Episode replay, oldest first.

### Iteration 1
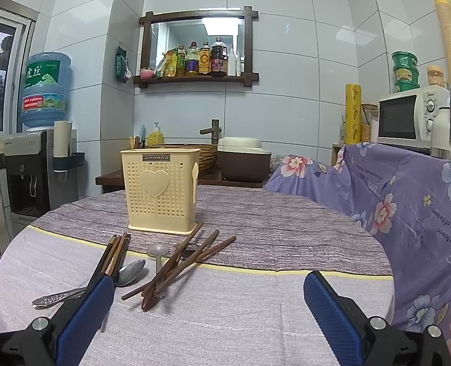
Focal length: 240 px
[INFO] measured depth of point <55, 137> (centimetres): 85
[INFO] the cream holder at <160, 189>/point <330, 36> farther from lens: point <330, 36>
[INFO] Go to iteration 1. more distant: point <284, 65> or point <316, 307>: point <284, 65>

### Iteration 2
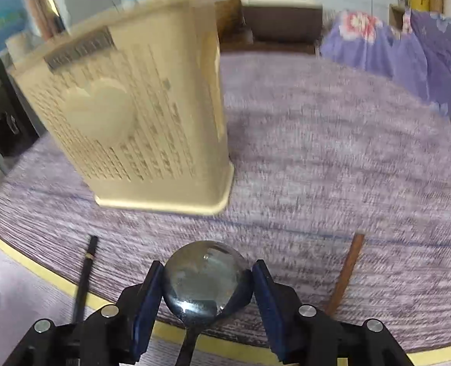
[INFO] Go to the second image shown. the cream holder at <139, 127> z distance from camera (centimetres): 13

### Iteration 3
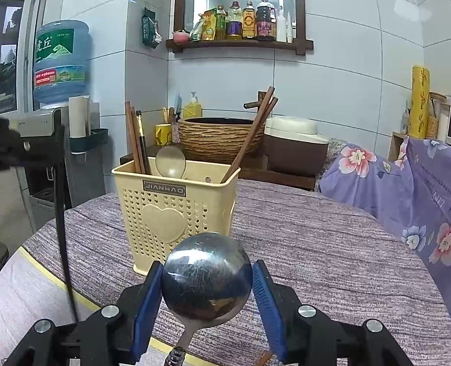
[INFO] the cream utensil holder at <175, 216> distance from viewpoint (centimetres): 25
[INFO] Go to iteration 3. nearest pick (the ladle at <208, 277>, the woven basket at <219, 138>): ladle
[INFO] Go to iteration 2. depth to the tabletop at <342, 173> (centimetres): 20

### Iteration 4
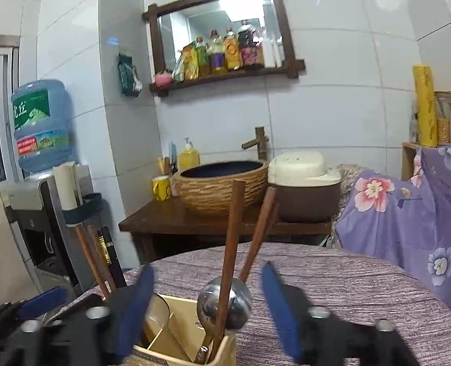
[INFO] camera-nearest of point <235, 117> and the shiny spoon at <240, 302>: shiny spoon at <240, 302>
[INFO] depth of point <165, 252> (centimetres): 97
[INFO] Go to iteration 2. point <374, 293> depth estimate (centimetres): 12
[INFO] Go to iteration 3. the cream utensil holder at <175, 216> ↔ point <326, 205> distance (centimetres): 43
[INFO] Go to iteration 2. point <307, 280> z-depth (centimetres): 14
